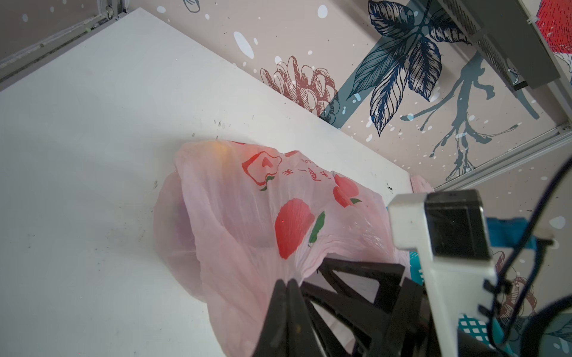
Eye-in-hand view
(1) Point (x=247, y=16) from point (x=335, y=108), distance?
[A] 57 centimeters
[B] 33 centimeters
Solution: B
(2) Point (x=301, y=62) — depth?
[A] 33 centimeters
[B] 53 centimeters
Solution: B
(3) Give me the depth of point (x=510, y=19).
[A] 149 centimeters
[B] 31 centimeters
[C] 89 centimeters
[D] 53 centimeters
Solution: B
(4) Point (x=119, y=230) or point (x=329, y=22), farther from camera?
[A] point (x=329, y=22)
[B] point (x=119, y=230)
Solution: A
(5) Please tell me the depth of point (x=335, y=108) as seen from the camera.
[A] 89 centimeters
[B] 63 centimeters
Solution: B
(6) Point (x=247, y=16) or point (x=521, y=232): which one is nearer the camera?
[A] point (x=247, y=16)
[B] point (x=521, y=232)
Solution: B
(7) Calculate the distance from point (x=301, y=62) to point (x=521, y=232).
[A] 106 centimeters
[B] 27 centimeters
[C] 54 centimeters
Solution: C
